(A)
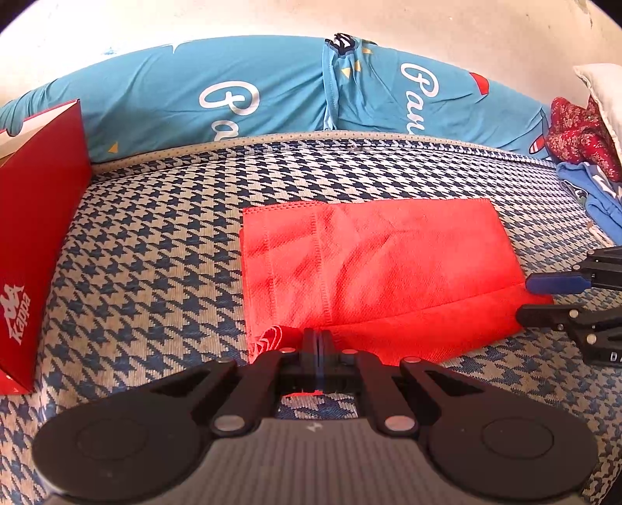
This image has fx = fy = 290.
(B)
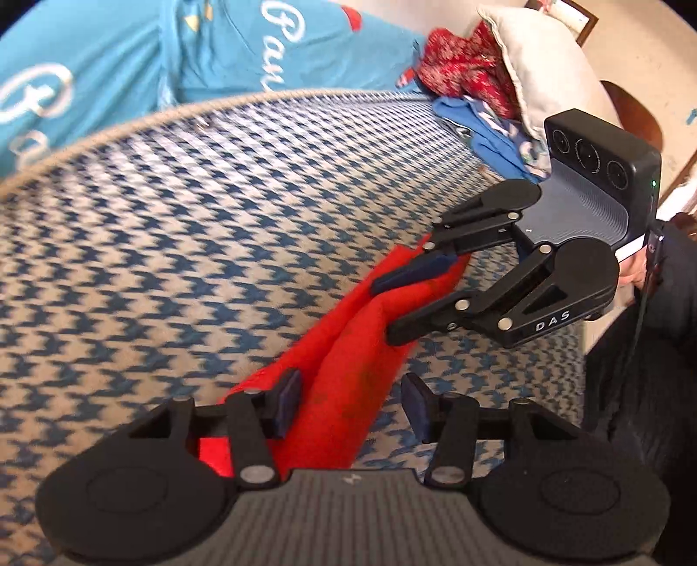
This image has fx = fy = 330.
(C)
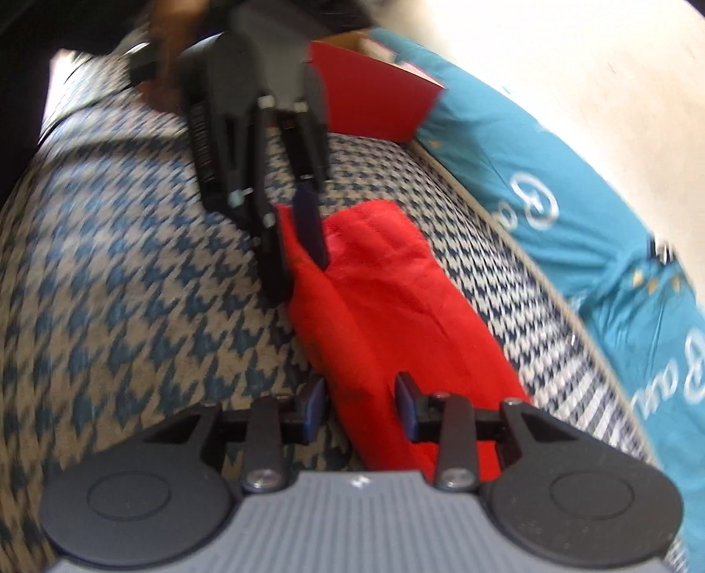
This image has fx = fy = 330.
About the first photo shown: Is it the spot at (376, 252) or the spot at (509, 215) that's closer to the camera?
spot at (376, 252)
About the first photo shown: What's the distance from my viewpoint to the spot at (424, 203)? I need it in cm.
22
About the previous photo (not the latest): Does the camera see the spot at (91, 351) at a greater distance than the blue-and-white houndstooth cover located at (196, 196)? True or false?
false
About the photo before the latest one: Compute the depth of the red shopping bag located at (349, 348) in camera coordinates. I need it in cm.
16
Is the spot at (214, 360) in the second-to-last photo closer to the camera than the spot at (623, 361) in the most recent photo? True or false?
true
